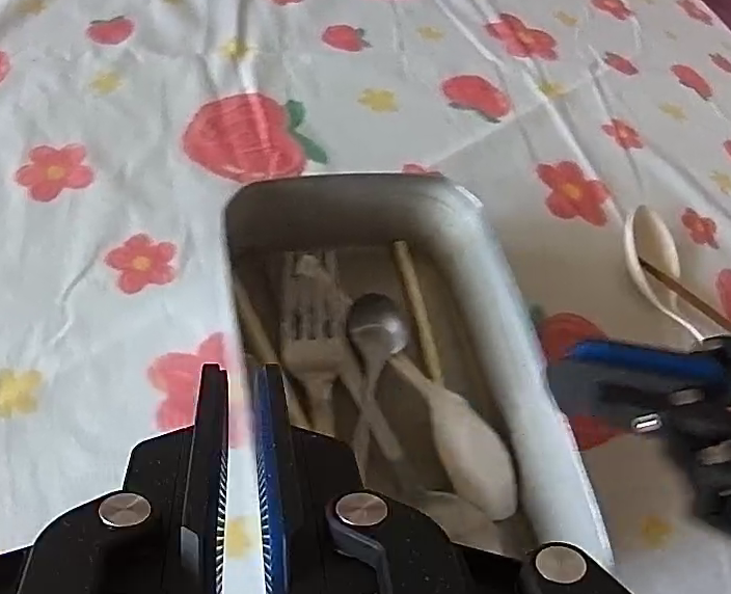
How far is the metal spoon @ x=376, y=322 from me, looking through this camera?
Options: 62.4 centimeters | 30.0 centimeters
30.0 centimeters
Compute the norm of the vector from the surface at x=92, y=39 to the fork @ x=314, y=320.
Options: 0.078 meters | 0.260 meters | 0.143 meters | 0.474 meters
0.260 meters
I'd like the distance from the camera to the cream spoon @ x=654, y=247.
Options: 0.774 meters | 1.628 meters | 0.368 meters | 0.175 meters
0.368 meters
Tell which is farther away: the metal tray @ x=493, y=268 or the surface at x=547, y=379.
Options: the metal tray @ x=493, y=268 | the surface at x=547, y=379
the metal tray @ x=493, y=268
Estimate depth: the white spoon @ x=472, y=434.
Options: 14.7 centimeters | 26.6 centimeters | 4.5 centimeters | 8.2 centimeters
26.6 centimeters
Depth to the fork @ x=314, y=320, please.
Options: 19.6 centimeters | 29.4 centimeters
29.4 centimeters
